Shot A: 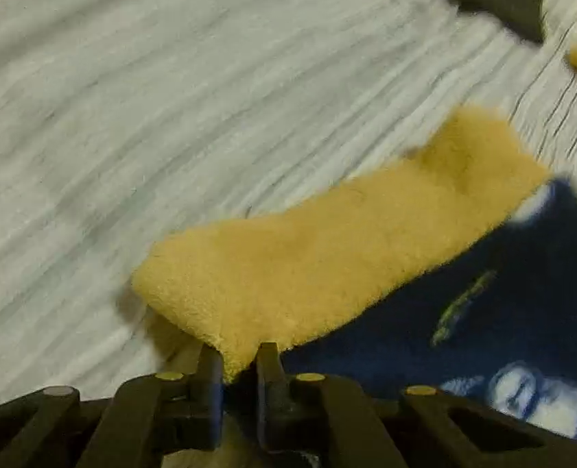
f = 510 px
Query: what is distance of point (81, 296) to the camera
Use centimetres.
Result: 19.3 centimeters
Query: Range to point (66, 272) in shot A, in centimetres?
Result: 19.5 centimeters
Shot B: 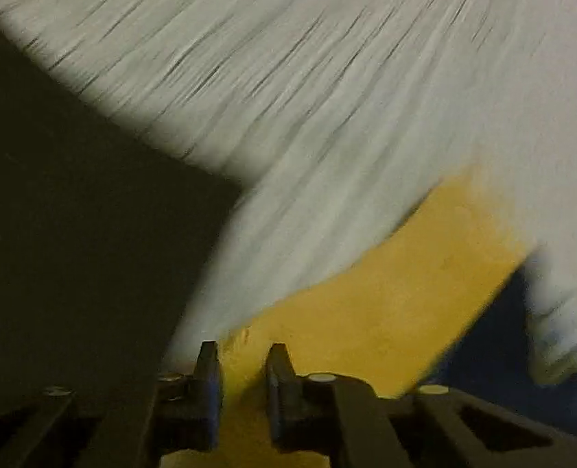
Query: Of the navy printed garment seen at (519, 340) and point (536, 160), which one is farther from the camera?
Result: point (536, 160)
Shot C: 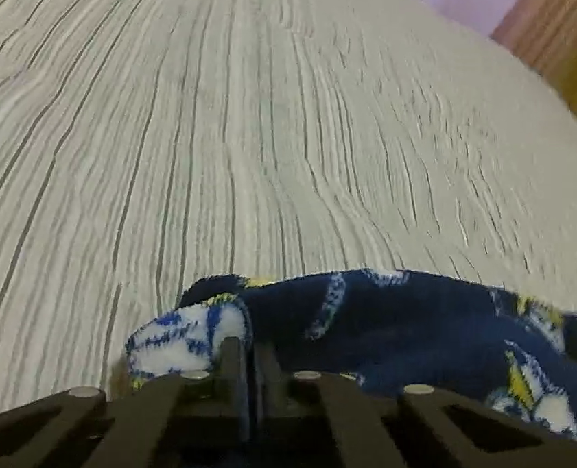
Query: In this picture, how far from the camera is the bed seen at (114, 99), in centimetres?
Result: 27.4 centimeters
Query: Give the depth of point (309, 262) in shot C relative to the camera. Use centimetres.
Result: 26.3 centimeters
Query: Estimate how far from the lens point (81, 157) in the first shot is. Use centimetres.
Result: 21.7 centimeters
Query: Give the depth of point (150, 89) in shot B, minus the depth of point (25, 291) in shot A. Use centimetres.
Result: 5.1 centimeters
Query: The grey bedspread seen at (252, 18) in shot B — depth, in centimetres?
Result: 29.1 centimeters
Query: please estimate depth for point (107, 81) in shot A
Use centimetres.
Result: 23.4 centimeters
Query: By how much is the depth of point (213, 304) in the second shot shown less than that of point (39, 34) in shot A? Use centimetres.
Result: 3.6 centimeters
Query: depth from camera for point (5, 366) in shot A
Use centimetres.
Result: 17.0 centimeters
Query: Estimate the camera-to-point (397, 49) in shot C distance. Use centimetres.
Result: 71.2 centimeters
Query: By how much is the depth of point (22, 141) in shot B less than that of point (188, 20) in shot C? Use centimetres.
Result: 21.4 centimeters
